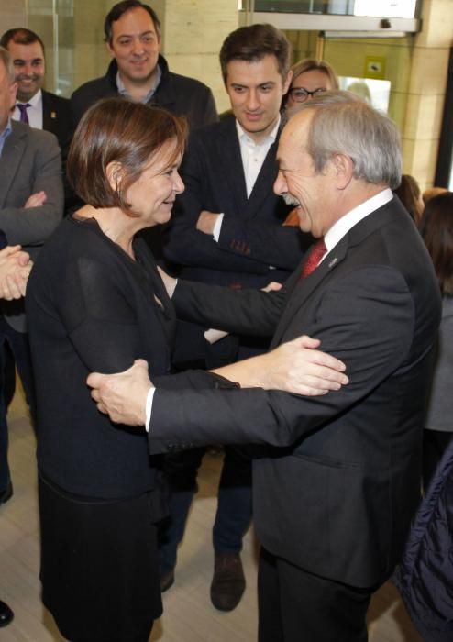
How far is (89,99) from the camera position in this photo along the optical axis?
369 centimetres

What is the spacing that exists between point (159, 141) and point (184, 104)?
1936mm

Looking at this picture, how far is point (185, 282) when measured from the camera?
2.58 m

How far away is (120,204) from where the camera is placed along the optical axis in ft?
6.27

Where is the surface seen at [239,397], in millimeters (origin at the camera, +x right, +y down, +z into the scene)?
(33, 191, 1812)

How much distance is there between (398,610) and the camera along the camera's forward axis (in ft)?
9.96

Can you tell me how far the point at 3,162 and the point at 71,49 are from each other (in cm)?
236

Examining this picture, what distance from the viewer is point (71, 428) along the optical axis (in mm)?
1933

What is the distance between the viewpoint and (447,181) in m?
7.96

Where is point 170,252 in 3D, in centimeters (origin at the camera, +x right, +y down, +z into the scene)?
(-23, -28, 295)

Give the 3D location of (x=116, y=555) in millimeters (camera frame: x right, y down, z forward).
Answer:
(-306, 653, 2029)

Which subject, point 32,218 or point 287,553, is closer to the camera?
point 287,553

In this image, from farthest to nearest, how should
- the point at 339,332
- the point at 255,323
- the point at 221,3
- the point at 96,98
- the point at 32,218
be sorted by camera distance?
the point at 221,3, the point at 96,98, the point at 32,218, the point at 255,323, the point at 339,332

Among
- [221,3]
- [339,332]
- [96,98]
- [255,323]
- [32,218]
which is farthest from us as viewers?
[221,3]

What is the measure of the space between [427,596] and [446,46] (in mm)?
6940

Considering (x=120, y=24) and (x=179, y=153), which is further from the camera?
(x=120, y=24)

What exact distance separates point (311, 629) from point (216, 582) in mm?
1109

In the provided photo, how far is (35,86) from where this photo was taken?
4.35 m

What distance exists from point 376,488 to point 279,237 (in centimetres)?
123

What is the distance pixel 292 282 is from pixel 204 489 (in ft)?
6.09

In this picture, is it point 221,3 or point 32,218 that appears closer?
point 32,218

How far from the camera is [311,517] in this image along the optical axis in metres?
1.93

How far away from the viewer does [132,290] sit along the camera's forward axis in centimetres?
187
